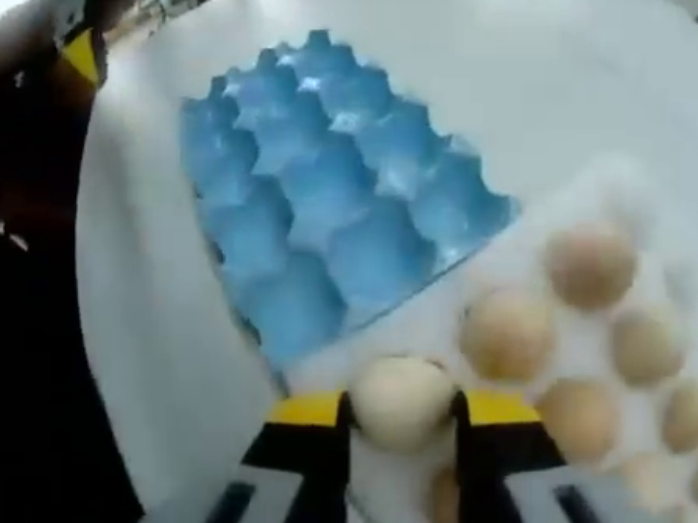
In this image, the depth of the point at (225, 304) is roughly 18 cm.
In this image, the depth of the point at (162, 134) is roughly 26 cm.
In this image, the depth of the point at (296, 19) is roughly 31 cm.
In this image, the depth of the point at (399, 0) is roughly 29 cm.
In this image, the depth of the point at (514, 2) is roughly 27 cm.
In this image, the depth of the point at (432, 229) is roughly 15 cm.
